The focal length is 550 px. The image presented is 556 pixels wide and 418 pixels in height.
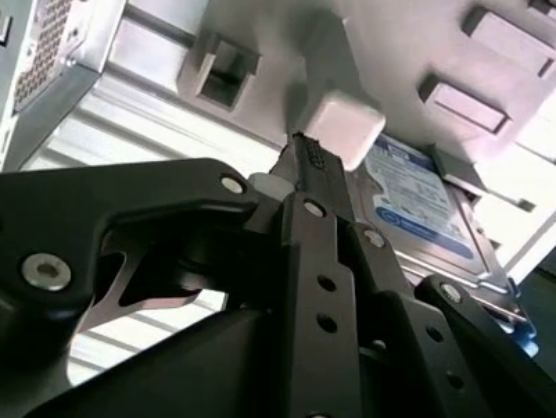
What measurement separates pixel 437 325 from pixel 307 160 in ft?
0.216

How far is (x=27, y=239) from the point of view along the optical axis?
0.260 feet

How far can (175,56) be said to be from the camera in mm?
348

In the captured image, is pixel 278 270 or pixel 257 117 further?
pixel 257 117

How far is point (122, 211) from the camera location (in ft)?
0.310

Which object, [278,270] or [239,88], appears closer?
[278,270]

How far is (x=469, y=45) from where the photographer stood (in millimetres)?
333

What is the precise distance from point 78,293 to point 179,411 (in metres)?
0.021

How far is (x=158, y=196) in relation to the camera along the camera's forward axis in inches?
4.06

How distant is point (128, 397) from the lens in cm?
6.8

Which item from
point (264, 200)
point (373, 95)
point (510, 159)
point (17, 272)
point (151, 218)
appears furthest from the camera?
point (510, 159)

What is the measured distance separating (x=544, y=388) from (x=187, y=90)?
0.297 meters

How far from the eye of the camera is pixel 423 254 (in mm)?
257

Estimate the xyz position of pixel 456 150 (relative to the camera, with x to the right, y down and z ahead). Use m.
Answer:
(0.121, -0.039, 0.372)

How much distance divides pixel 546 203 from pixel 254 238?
0.353 m

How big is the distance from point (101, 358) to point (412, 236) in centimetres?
34.5

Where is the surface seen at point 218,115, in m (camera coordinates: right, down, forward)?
(-0.040, -0.062, 0.366)

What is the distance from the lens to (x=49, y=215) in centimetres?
8.6

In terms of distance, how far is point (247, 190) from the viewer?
0.392 ft

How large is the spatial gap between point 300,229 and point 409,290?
0.027 metres

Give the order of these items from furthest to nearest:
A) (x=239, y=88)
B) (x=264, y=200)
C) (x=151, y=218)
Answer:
(x=239, y=88)
(x=264, y=200)
(x=151, y=218)

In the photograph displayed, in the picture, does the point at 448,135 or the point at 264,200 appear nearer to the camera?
the point at 264,200

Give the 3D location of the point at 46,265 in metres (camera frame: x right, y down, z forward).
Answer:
(-0.033, 0.008, 0.077)
